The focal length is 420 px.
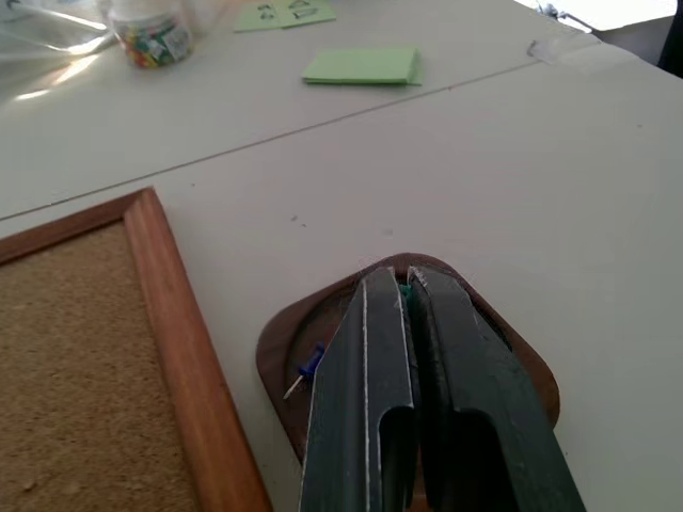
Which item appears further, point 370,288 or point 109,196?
point 109,196

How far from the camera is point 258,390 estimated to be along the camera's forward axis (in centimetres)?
16.1

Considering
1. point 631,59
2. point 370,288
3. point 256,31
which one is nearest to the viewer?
point 370,288

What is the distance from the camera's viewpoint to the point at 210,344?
0.168m

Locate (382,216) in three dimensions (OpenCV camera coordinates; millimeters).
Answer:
(25, -21, 226)

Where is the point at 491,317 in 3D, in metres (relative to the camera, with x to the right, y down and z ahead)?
(0.063, 0.025, 0.169)

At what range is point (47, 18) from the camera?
372mm

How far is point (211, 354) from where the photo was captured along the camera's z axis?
16.3cm

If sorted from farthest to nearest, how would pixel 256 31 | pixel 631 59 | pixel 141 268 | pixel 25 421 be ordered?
pixel 256 31 → pixel 631 59 → pixel 141 268 → pixel 25 421

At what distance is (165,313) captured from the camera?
0.576ft

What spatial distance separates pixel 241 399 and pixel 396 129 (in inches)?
7.83

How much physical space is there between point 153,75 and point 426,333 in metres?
0.379

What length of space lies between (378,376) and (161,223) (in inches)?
7.10

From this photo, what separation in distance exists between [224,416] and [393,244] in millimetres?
112

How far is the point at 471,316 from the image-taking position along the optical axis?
0.232 feet

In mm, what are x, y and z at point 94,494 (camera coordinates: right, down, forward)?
(-79, 78, 135)

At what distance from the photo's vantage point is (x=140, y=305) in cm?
18.1

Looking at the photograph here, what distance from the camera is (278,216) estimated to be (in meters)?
0.232

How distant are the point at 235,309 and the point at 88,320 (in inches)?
2.43

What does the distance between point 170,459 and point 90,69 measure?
14.85 inches

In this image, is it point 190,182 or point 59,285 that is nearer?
point 59,285

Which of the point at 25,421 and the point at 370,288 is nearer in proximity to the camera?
the point at 370,288

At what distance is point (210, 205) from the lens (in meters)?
0.241
